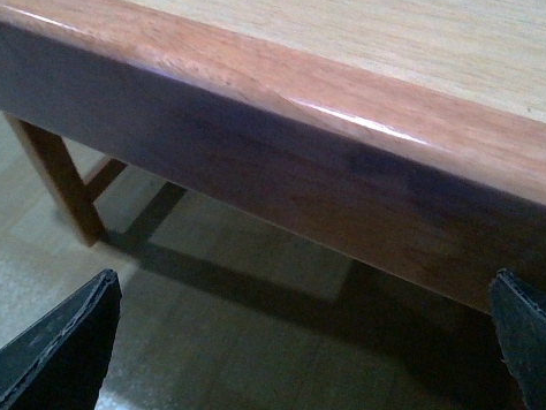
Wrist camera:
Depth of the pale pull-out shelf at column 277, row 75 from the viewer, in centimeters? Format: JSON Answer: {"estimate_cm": 10.1}
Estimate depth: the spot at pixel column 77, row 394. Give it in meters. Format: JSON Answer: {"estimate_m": 0.083}
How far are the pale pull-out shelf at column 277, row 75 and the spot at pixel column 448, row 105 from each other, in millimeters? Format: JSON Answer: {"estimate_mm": 37}
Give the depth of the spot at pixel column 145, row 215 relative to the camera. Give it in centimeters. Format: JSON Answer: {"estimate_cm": 91.4}
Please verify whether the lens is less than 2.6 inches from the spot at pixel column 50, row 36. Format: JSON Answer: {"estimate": false}
